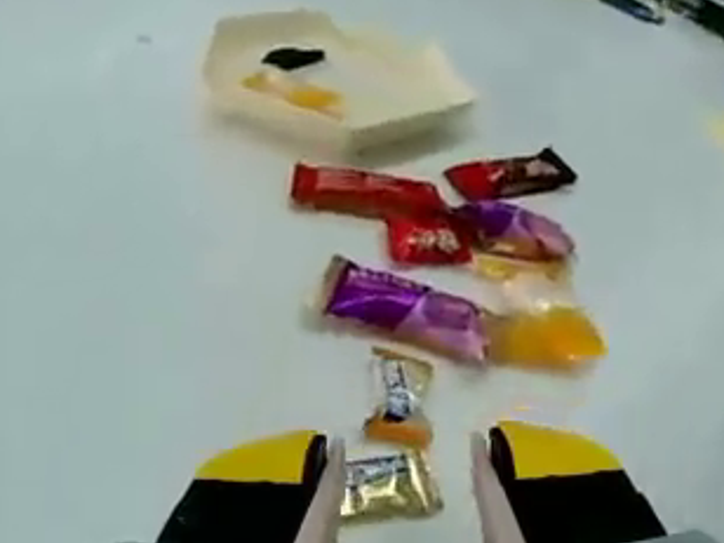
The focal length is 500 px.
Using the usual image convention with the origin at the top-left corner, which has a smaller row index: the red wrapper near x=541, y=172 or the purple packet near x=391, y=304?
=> the red wrapper
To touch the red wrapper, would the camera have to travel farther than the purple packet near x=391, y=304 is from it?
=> yes
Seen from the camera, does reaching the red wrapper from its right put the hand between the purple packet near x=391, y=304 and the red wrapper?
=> no
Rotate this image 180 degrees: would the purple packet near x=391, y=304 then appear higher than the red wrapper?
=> yes
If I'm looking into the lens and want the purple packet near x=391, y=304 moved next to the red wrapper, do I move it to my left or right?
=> left
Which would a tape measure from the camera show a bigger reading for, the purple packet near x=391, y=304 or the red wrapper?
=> the red wrapper
